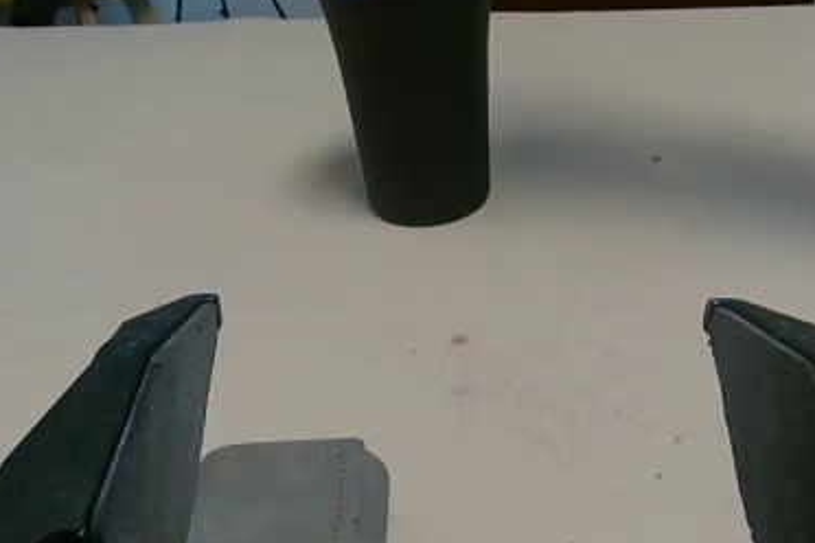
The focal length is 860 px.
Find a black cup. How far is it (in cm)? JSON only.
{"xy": [408, 36], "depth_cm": 35.2}
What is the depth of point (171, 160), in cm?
51.1
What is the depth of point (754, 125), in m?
0.442
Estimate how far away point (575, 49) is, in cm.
58.0
